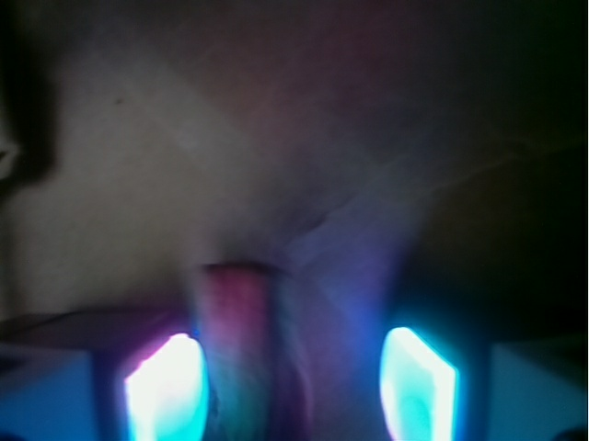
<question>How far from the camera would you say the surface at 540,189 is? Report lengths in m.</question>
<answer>0.06 m</answer>
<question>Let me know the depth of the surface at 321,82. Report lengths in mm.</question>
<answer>52 mm</answer>
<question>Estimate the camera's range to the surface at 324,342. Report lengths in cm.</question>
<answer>6 cm</answer>
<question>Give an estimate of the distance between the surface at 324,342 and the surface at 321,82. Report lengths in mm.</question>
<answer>50 mm</answer>
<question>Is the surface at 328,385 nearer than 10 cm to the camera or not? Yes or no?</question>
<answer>yes</answer>
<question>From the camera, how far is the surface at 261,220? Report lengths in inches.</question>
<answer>2 in</answer>
